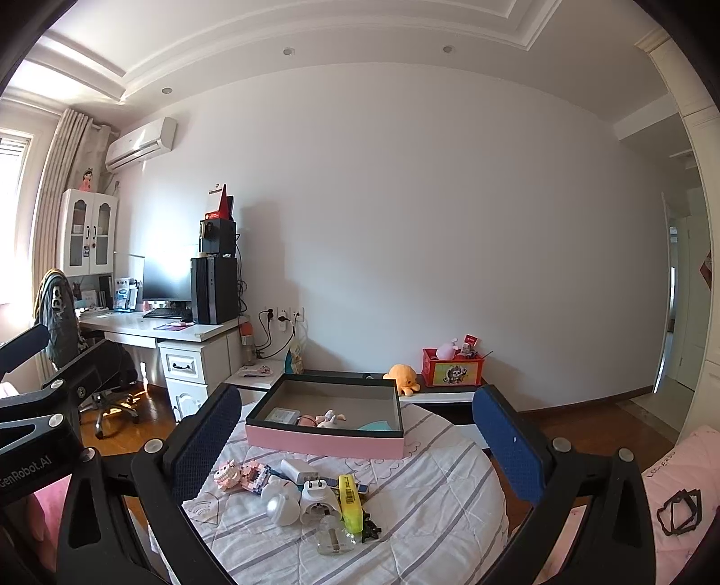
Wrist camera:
Between the point at 497,169 and the point at 374,100, what's the distance, in cm?
Answer: 96 centimetres
How far is the point at 391,312 from where the picture was taken, in cm?
Answer: 165 centimetres
Please report the distance between the lens and the point at 374,100. Measure in cm.
Answer: 150 centimetres
i need the depth for the point at 555,329
Measure in cm.
Answer: 159 centimetres
